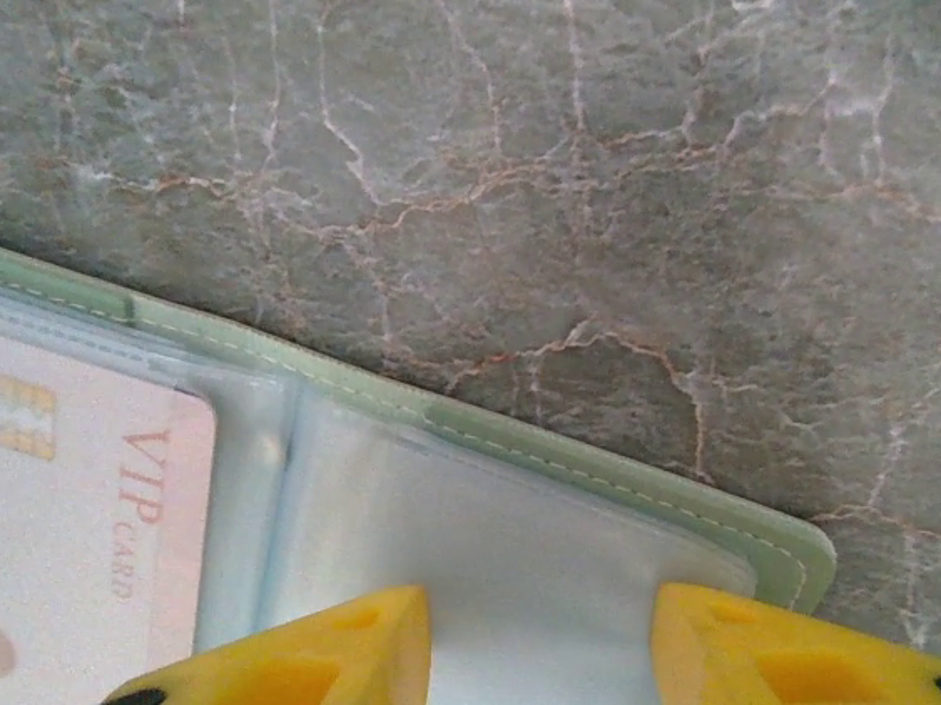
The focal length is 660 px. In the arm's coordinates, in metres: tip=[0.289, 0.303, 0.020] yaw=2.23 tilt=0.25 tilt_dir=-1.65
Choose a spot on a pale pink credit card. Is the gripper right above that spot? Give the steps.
Pale pink credit card: pixel (106, 450)
Where the gripper would land: (542, 606)
Error right in the image ≈ -0.067 m
Error up in the image ≈ 0.020 m
Image right, in the arm's axes = (cos(yaw), sin(yaw)) = (cos(2.23), sin(2.23)) = (-0.612, 0.790)
Image up, in the arm's axes = (-sin(yaw), cos(yaw)) = (-0.790, -0.612)
Move = error right * image right + error up * image up = -0.067 * (-0.612, 0.790) + 0.020 * (-0.790, -0.612) = (0.025, -0.065) m
Target = tip + move = (0.289, 0.303) + (0.025, -0.065) = (0.314, 0.238) m
Distance to move = sqrt(0.025^2 + (-0.065)^2) = 0.070 m
Lined up (within 0.02 m)? 0.070 >= 0.02, so no
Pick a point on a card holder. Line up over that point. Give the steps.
Card holder: pixel (358, 480)
Where the gripper would land: (542, 606)
Error right in the image ≈ -0.027 m
Error up in the image ≈ 0.018 m
Image right, in the arm's axes = (cos(yaw), sin(yaw)) = (cos(2.23), sin(2.23)) = (-0.612, 0.790)
Image up, in the arm's axes = (-sin(yaw), cos(yaw)) = (-0.790, -0.612)
Move = error right * image right + error up * image up = -0.027 * (-0.612, 0.790) + 0.018 * (-0.790, -0.612) = (0.002, -0.032) m
Target = tip + move = (0.289, 0.303) + (0.002, -0.032) = (0.291, 0.271) m
Distance to move = sqrt(0.002^2 + (-0.032)^2) = 0.032 m
Lined up already (within 0.02 m)? 0.032 >= 0.02, so no
